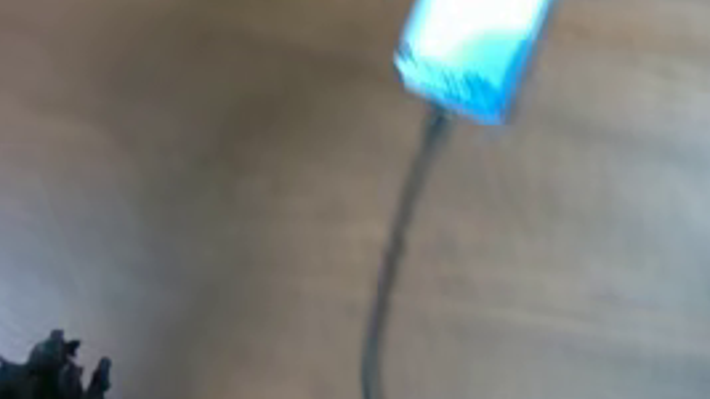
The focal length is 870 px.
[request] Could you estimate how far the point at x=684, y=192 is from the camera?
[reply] roughly 0.442 m
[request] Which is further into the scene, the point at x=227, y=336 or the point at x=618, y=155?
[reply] the point at x=227, y=336
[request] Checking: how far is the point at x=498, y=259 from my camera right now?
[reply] roughly 0.500 m
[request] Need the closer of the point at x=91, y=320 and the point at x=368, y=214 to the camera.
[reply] the point at x=368, y=214
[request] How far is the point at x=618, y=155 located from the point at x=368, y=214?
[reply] roughly 0.161 m
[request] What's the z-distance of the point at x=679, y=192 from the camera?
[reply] roughly 0.443 m
